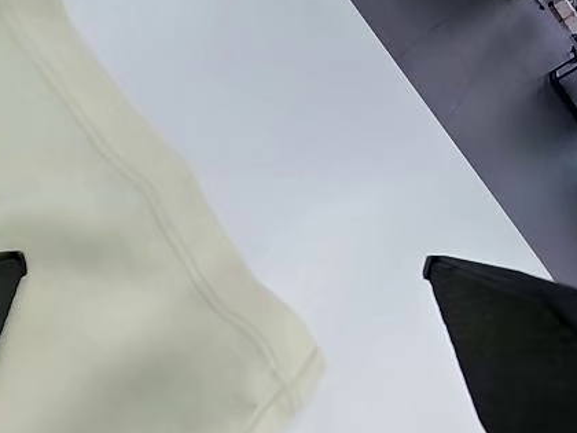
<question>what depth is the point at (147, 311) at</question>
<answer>~12.0 cm</answer>
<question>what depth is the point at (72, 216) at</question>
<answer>~11.7 cm</answer>
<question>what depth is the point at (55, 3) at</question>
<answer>~15.5 cm</answer>
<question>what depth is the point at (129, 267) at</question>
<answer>~12.3 cm</answer>
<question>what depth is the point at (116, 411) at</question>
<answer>~10.3 cm</answer>
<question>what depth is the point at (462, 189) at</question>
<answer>~30.8 cm</answer>
